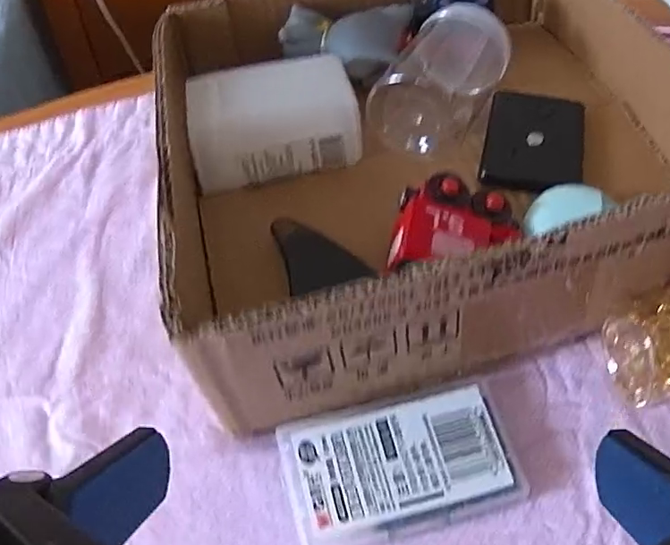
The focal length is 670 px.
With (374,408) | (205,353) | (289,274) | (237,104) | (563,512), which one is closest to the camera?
(205,353)

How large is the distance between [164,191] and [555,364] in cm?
18.1

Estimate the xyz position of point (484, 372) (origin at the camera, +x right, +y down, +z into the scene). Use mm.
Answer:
(63, 43, 278)

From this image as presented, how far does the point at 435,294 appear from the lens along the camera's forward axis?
0.737ft

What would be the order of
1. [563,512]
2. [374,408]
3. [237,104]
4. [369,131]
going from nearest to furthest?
1. [563,512]
2. [374,408]
3. [237,104]
4. [369,131]

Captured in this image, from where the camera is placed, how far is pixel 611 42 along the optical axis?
0.346m

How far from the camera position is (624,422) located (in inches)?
10.06

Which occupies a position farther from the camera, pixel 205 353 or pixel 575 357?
pixel 575 357

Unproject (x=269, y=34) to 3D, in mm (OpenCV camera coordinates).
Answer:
(-42, -148, 397)

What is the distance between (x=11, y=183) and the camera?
394 mm

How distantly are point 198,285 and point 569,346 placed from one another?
16.2 cm

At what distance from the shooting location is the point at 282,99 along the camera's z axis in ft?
1.054

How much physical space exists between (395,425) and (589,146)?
18.6 centimetres

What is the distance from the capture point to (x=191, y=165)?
323 millimetres

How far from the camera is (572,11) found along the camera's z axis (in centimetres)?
38.0

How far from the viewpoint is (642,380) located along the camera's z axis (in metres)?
0.245

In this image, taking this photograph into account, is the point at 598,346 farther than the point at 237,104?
No

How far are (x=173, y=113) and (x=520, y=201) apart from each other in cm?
17.4

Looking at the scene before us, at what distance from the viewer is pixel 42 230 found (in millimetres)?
363

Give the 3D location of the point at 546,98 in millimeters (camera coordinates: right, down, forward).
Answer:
(114, -95, 342)

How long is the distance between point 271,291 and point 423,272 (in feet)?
0.336

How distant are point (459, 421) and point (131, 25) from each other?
831 mm

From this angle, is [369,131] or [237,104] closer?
[237,104]
